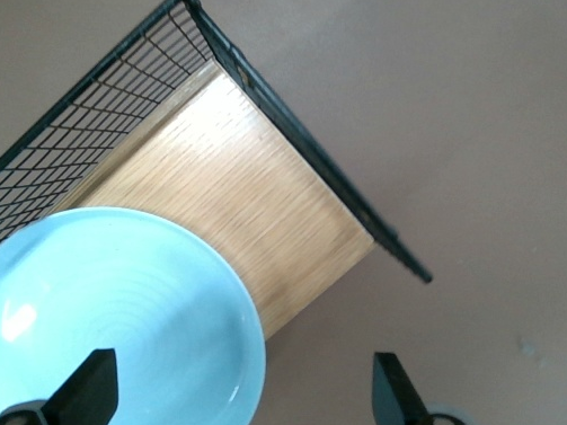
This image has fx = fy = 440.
What depth does the camera see the point at (78, 400) at, in cm? -> 12.1
How much distance separates the camera from the point at (395, 55), in cm? -> 41.2
what depth is the point at (220, 105) at
[cm] -> 25.6
camera to the point at (469, 273) distance pls
[cm] -> 44.8
How far is the point at (220, 105) to the point at (219, 214), in cm? -> 6.6
I want to know how far the point at (51, 337) is from the point at (78, 400). [cm] -> 17.3
